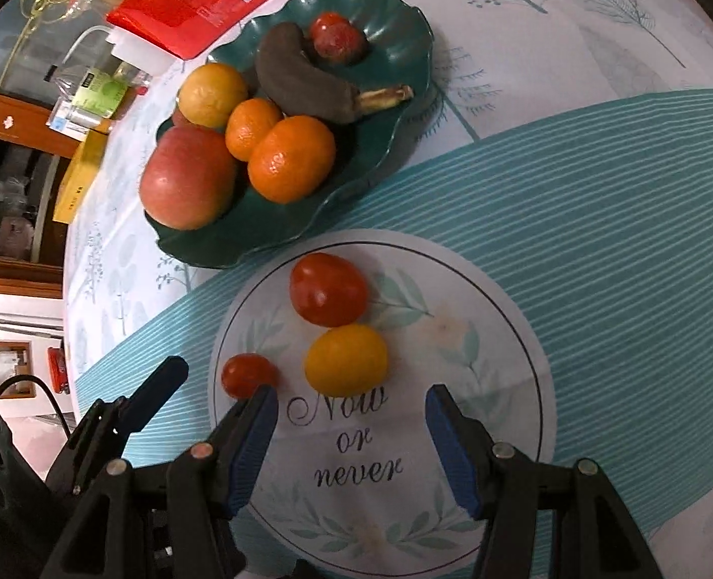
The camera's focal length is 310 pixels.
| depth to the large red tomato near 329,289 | 5.0 inches. |
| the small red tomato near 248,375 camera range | 5.6 inches. |
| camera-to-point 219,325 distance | 7.3 inches. |
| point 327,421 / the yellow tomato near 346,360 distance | 2.0 inches. |
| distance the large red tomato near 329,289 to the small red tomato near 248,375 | 2.5 inches. |
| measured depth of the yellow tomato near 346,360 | 4.6 inches. |
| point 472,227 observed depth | 5.1 inches. |
